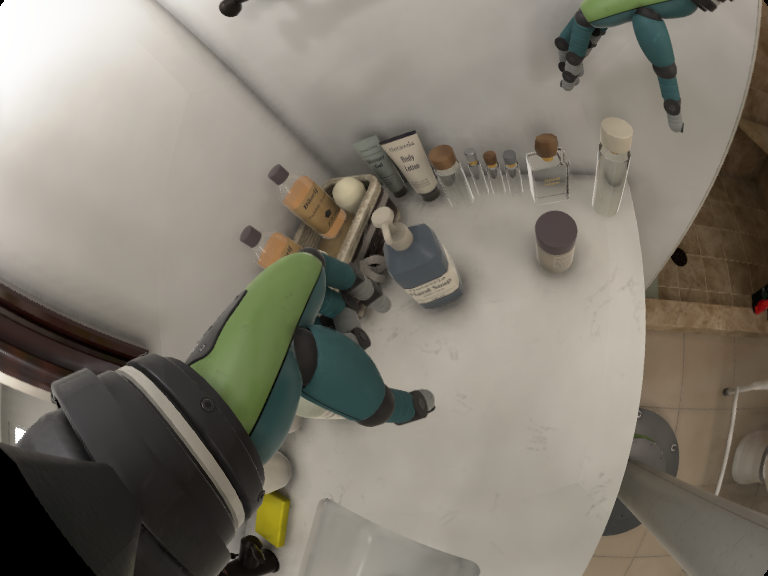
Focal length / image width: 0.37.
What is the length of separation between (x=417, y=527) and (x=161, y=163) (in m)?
0.615

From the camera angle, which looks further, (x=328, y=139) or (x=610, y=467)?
(x=328, y=139)

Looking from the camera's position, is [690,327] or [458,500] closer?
[458,500]

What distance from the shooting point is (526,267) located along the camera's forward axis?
37.4cm

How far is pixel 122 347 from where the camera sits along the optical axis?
239 millimetres

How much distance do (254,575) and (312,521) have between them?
0.603ft

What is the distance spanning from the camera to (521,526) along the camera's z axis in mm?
238

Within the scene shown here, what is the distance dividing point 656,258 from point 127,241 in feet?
3.315

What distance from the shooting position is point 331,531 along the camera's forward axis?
1.287ft

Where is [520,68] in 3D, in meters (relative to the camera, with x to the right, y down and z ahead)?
(0.171, -0.275, 0.257)

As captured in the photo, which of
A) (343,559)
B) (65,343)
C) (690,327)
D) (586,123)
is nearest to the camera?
(65,343)

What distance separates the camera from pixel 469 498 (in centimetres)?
28.7

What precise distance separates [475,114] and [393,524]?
60.4cm

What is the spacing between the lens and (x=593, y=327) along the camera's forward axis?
297 millimetres

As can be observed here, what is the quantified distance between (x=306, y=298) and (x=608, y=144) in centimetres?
35.8

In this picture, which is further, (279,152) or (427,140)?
(279,152)

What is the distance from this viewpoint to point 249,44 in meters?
0.291

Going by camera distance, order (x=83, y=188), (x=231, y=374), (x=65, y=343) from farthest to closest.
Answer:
1. (x=83, y=188)
2. (x=65, y=343)
3. (x=231, y=374)

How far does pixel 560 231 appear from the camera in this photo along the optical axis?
294mm

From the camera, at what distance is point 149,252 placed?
0.296 metres

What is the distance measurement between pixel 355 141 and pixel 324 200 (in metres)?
0.133

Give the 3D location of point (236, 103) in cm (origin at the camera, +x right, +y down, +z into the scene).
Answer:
(-24.8, -31.0, 36.9)

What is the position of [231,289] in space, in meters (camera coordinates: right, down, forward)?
(-0.245, 0.002, 0.417)
